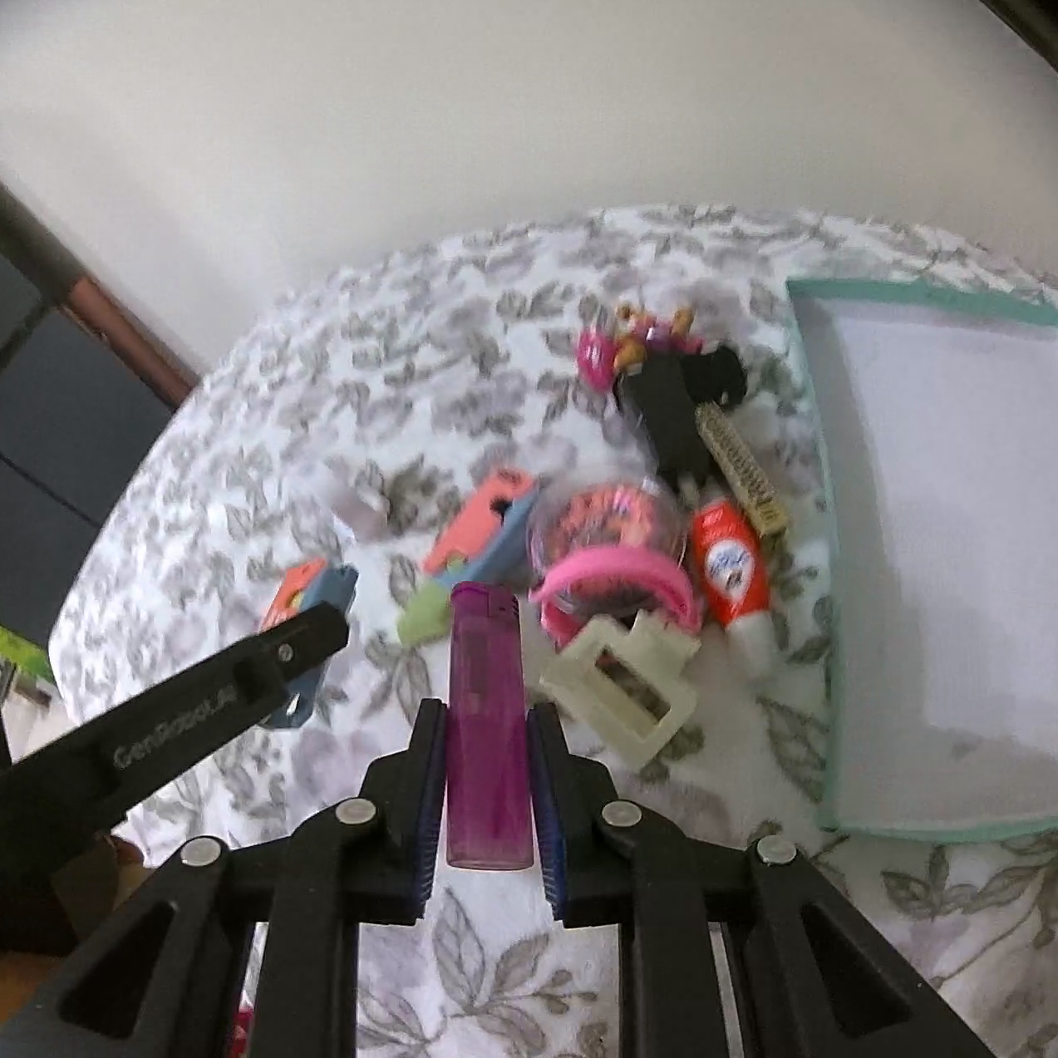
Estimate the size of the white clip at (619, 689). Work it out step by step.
Actual size ≈ 4.8 cm
Opposite edges: (589, 725), (675, 626)
Size in pixels = √((675 − 589)² + (725 − 626)²) = 131 px
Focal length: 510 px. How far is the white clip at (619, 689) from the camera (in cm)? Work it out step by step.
Depth = focal length × actual size ÷ size in pixels = 510 × 4.8 ÷ 131 = 18.7 cm
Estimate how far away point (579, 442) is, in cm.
27.5
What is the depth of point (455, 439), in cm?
32.1
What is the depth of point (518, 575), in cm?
25.1
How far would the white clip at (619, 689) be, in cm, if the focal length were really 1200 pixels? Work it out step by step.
Depth = focal length × actual size ÷ size in pixels = 1200 × 4.8 ÷ 131 = 44.0 cm
